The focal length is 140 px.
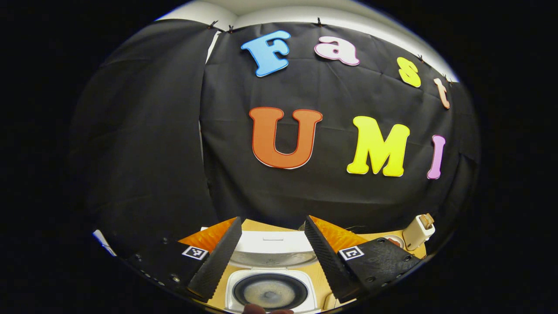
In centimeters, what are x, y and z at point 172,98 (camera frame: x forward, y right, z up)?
(41.9, -45.9, 29.8)

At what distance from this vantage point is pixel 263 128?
1.983 feet

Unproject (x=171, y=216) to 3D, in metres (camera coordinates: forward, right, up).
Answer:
(0.455, -0.506, -0.312)

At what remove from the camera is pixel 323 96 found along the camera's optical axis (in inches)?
20.70

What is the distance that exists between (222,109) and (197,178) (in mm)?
406

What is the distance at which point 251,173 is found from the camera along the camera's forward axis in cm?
64.6

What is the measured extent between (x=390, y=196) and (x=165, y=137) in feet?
3.656

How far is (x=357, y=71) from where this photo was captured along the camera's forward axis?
44.6cm

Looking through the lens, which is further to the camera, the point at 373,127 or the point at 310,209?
the point at 310,209

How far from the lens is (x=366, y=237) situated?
49.2 centimetres

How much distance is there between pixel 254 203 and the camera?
0.662 metres

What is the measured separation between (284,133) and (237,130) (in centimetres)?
21.7

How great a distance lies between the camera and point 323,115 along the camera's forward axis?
1.796ft

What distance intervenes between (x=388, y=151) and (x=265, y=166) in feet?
1.958

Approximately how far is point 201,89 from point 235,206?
0.728 metres

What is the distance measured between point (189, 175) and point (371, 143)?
86.0cm

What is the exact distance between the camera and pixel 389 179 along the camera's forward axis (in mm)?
525

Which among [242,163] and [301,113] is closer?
[301,113]

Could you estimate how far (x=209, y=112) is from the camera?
594 mm

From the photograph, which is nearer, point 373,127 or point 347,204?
point 373,127

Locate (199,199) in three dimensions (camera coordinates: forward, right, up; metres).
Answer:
(0.613, -0.411, -0.246)
